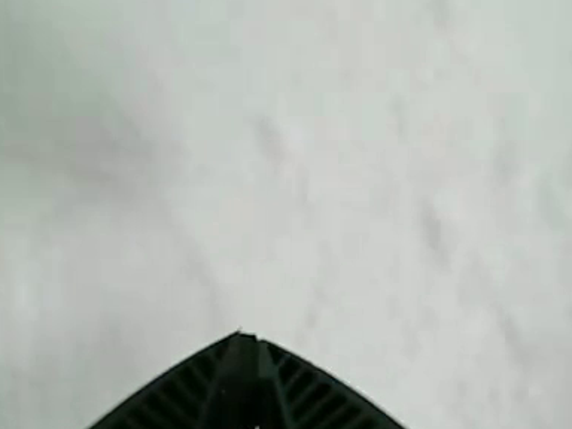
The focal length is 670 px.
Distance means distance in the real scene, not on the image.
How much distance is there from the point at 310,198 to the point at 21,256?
7.1 centimetres

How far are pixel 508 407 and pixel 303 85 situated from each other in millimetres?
99

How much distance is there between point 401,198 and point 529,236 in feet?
0.106

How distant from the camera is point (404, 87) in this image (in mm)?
151

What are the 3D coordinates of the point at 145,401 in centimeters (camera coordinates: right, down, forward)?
(-2.2, 3.0, 10.5)

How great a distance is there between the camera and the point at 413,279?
0.538 feet

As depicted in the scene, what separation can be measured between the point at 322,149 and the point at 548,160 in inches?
2.05

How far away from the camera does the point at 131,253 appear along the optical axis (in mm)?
162

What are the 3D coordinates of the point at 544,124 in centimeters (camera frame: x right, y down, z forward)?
(5.8, -2.0, 15.3)

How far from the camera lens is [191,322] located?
0.167 metres

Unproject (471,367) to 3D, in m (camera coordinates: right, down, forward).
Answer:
(0.048, 0.039, 0.170)

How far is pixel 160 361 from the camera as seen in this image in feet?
0.557

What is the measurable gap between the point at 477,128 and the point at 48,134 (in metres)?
0.097

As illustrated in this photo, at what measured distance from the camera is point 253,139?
0.154 metres

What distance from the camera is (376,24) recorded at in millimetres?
147

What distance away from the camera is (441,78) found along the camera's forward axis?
0.151 metres

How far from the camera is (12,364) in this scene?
0.559ft

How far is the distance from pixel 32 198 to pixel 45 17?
0.041 metres
